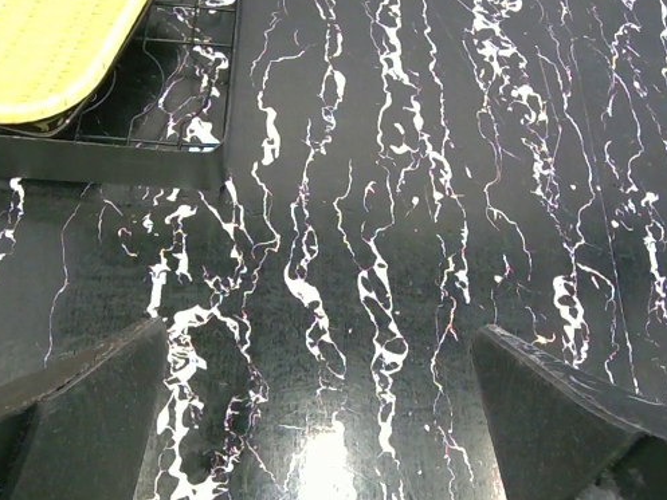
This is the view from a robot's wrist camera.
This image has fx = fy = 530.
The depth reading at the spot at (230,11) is 450 mm.
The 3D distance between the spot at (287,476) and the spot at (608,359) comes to 268 mm.
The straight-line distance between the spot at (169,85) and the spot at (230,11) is 93 mm.
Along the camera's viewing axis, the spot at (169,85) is 410 mm out.
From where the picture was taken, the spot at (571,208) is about 459 mm away.
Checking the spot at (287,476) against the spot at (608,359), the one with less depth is the spot at (287,476).
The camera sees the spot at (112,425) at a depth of 106 mm.
